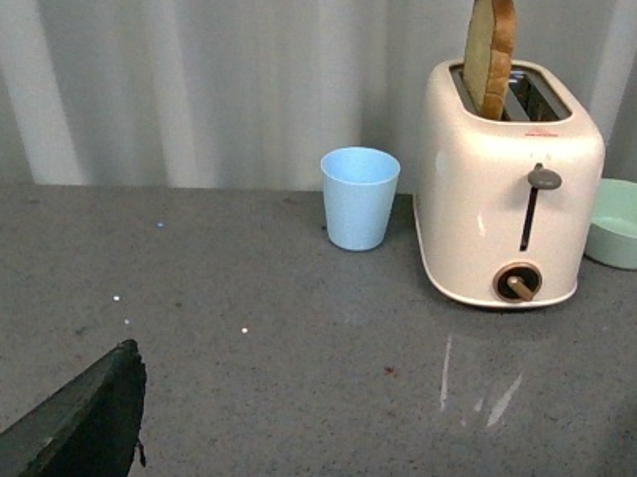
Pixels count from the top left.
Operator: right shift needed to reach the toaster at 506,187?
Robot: Yes
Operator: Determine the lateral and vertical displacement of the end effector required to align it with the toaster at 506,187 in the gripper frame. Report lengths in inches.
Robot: The gripper should go 4.5in right and 5.6in down.
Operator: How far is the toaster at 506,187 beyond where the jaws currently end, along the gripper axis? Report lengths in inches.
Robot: The toaster at 506,187 is 14.0in ahead.
